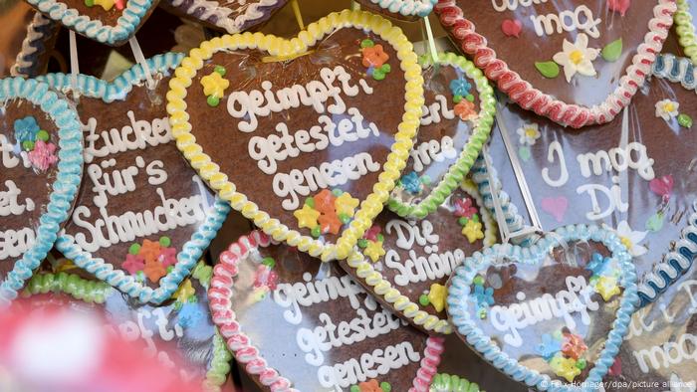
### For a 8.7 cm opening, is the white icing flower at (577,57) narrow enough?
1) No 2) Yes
2) Yes

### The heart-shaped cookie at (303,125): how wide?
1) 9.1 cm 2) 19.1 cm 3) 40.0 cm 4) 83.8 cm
2) 19.1 cm

